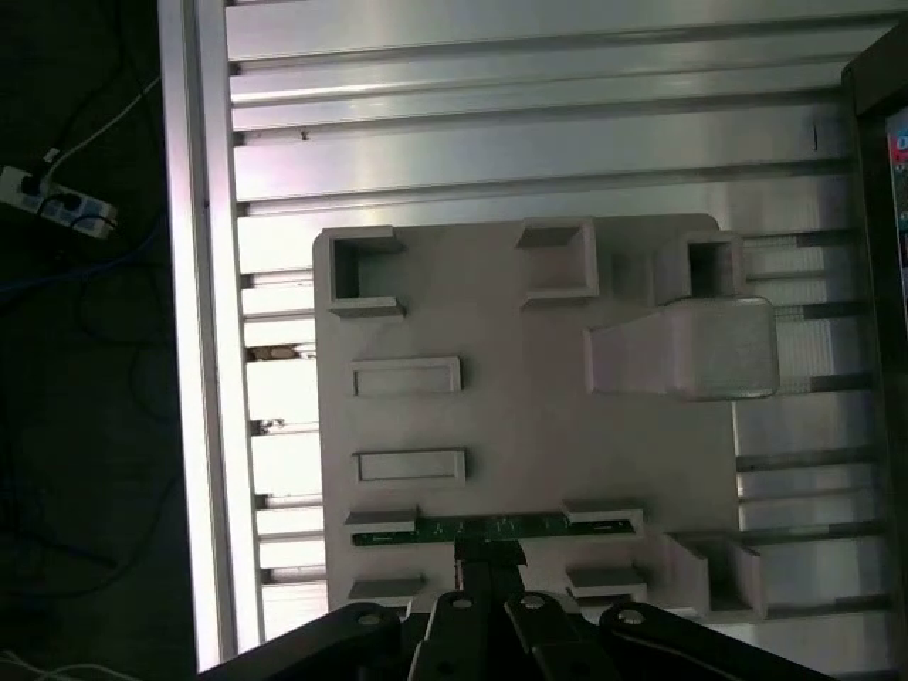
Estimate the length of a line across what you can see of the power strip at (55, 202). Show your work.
Real size ≈ 7.1 cm
Edges: (49, 219), (62, 186)
Apparent size = √((62 - 49)² + (219 - 186)²) = 35 px
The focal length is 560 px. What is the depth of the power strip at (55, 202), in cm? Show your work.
Distance from the camera = focal length × real size / apparent size = 560 × 7.1 / 35 = 113.6 cm
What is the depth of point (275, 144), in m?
0.310
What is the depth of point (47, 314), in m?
1.123
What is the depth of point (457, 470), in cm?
28.2
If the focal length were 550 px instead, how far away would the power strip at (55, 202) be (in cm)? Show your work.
Distance from the camera = focal length × real size / apparent size = 550 × 7.1 / 35 = 111.6 cm
